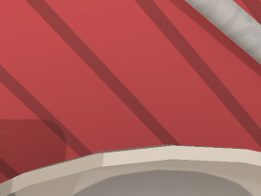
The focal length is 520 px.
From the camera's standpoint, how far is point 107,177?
0.132 m

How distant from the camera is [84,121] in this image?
14.5cm

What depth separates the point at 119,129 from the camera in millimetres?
147

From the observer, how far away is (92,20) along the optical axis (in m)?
0.134

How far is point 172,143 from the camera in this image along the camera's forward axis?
0.491 ft

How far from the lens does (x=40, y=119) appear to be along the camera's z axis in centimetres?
14.4
